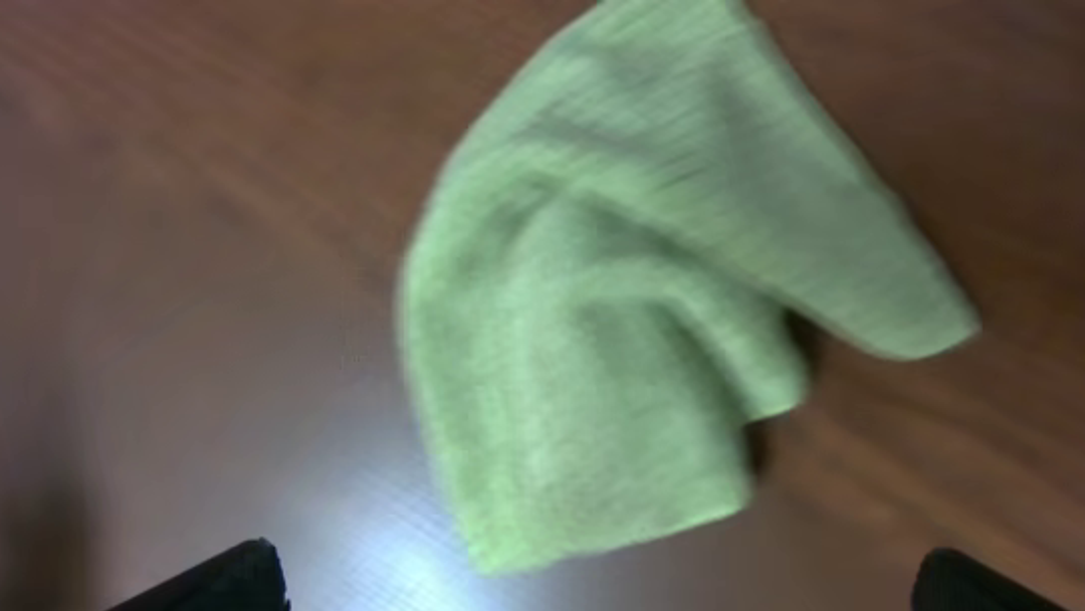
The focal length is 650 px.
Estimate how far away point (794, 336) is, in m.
0.254
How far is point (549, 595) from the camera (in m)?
0.269
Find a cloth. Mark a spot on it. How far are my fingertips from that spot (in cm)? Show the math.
Where the fingertips would meet: pixel (589, 598), depth ≈ 9.5 cm
Cloth: pixel (662, 208), depth ≈ 23.3 cm
Ahead = object depth − fingertip depth = 23.3 − 9.5 = 13.8 cm
Right of the fingertips ≈ 2.6 cm
Down from the fingertips ≈ -8.9 cm
Total distance = √(ahead² + right² + down²) = √(13.8² + 2.6² + (-8.9)²) = 16.6 cm
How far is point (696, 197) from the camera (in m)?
0.240
